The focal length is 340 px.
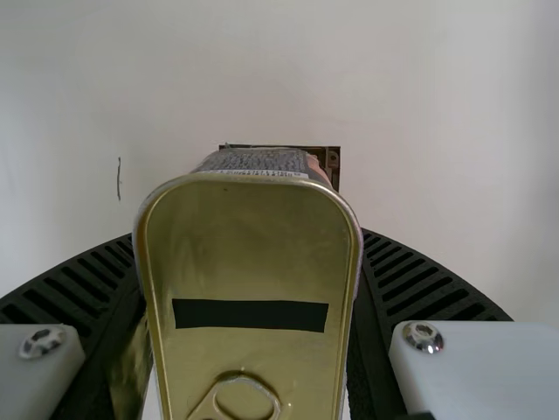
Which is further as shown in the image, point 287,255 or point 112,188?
point 112,188

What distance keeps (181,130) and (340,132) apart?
7.6 cm

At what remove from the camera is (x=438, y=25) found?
13.9 centimetres

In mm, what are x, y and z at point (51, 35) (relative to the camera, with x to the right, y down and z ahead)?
(-110, -81, 162)

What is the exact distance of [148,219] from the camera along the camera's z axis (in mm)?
86

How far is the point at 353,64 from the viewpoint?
14.7 cm

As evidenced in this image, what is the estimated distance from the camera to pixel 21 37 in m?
0.17

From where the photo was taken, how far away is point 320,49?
5.81 inches

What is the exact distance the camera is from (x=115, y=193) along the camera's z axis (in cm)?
18.0

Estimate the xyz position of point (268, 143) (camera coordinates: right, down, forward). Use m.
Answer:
(-0.005, -0.029, 0.162)

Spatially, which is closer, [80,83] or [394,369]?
[394,369]

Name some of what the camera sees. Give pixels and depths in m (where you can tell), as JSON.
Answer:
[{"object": "pull ring", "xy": [240, 377]}, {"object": "dark-framed scanner", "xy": [334, 157], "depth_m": 0.160}, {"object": "black strip", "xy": [249, 315], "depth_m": 0.096}]

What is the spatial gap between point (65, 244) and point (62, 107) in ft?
0.25

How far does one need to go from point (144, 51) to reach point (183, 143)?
0.150ft

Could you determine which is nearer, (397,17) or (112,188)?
(397,17)

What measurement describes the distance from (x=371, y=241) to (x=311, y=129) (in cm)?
6.6

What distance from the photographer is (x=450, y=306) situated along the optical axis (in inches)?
3.14

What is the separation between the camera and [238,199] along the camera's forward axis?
86 millimetres
